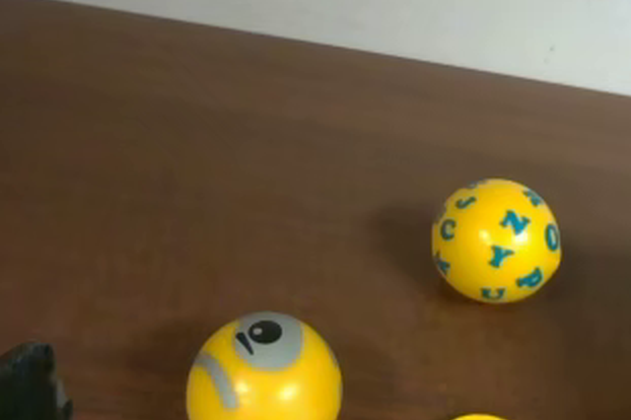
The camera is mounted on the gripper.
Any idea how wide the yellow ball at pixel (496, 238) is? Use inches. Something like 2.5 in.
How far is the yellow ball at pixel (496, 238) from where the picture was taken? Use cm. 31.9 cm from the camera.
